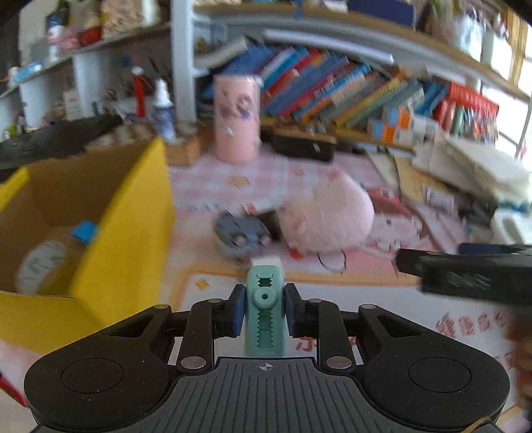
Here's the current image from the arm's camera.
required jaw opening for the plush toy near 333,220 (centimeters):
7.0
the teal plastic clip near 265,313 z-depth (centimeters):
12.0
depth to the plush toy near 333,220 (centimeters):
25.2
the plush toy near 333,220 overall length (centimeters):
10.6
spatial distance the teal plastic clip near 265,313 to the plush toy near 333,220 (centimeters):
15.8
